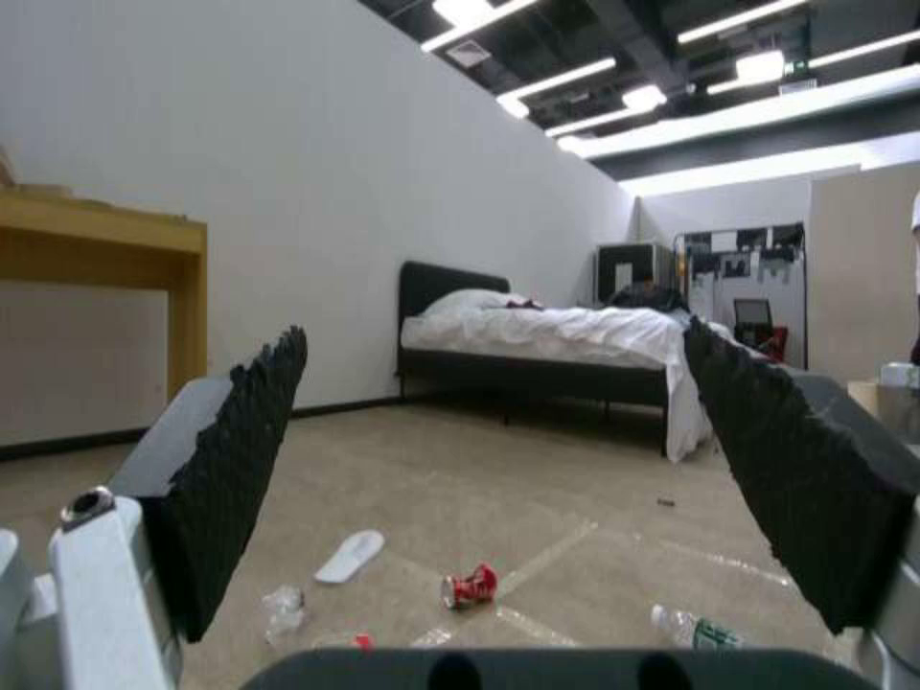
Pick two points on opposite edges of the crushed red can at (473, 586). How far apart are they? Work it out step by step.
Actual size ~ 13.1 cm
Edge pixels: (441, 593), (498, 581)
Size in the image = sqrt((498 - 441)**2 + (593 - 581)**2) = 58 px
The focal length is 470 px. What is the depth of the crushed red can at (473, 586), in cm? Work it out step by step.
Distance from the camera = focal length * actual size / size in the image = 470 * 13.1 / 58 = 106.2 cm
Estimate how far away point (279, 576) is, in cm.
111.6
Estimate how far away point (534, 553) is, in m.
1.272
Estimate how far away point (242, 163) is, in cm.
256.6
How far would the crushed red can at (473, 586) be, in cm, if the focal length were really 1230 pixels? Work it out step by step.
Distance from the camera = focal length * actual size / size in the image = 1230 * 13.1 / 58 = 277.8 cm
